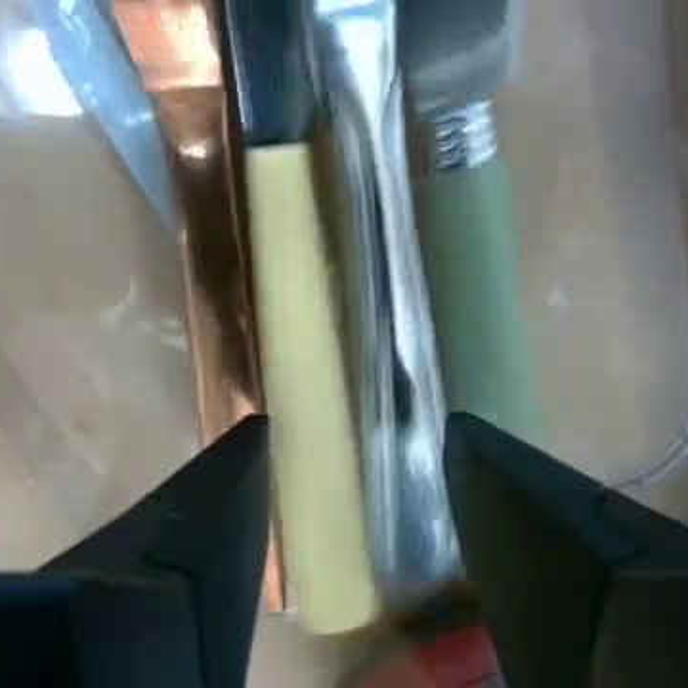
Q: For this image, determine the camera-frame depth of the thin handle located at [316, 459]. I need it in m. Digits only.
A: 0.110
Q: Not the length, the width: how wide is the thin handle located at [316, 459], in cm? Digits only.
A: 1.4
